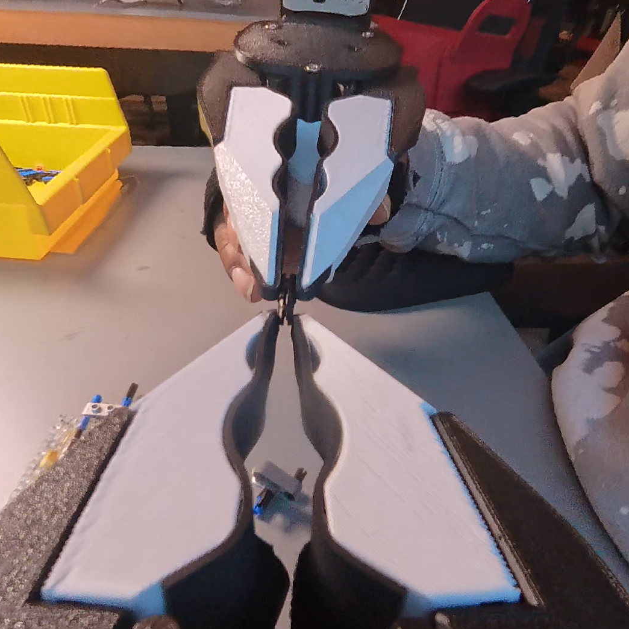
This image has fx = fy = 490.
### Check whether the spot at (100, 449) lies at a greater depth than the spot at (140, 189).
No

### Say the depth of the spot at (562, 118). A rough figure will do.
About 37 cm.

### What distance separates the spot at (477, 517) from the camera? A rough figure will do.
Its depth is about 7 cm.

### how far is the spot at (625, 356) from the spot at (477, 517) in real life
A rough figure will do.
My estimate is 27 cm.

